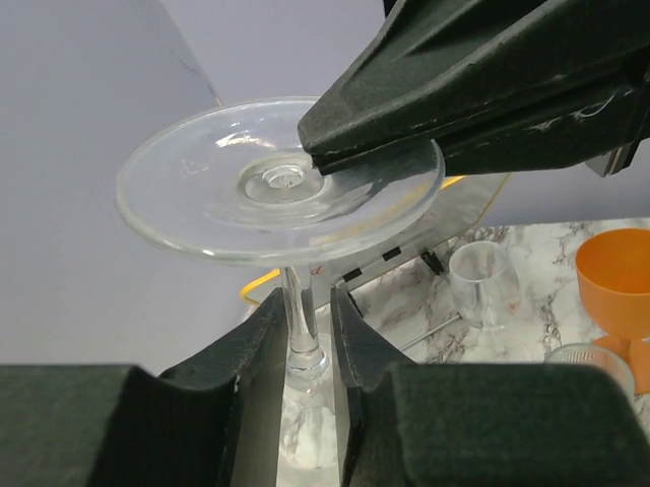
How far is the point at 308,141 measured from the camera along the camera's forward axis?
0.088 metres

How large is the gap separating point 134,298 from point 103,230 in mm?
108

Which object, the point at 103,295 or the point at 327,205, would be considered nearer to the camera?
the point at 327,205

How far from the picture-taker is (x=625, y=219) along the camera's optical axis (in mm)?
584

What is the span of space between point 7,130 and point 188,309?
1.141ft

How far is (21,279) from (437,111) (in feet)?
1.770

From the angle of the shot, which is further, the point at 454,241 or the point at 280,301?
the point at 454,241

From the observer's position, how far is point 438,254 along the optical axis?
680 millimetres

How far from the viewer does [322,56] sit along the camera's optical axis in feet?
2.043

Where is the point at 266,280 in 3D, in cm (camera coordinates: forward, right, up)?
(40.8, -6.3, -3.3)

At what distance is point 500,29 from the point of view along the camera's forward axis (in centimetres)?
9.5

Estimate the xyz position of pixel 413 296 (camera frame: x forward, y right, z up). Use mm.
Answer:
(636, 136, -77)

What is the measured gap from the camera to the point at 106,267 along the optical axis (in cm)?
54.8

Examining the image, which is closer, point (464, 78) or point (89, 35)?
point (464, 78)

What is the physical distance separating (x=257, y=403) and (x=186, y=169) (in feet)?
0.193

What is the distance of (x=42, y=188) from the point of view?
1.578 feet

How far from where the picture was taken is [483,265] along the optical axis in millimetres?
415

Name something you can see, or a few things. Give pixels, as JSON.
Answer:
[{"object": "stem", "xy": [295, 315]}]
